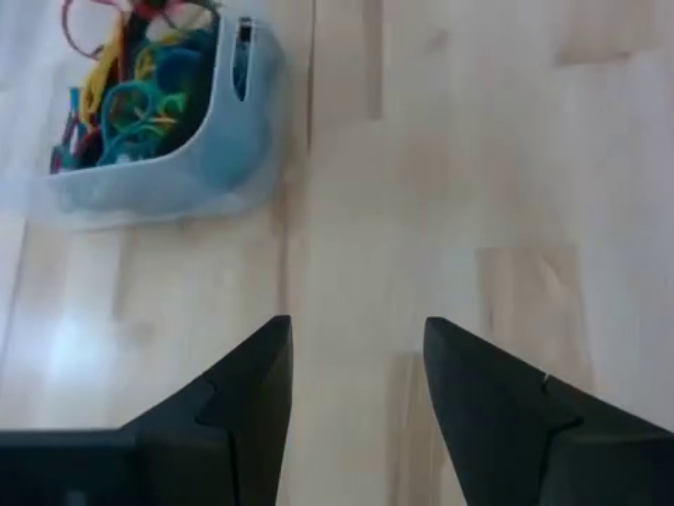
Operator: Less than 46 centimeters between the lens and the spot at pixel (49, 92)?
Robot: yes
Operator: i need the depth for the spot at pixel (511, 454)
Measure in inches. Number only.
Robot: 2.7
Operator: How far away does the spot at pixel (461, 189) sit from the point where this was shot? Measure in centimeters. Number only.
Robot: 23.1
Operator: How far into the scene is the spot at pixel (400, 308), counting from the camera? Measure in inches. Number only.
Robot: 8.8
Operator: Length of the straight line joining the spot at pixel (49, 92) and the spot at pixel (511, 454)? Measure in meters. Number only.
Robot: 0.428
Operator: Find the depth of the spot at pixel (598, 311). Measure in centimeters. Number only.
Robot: 19.7
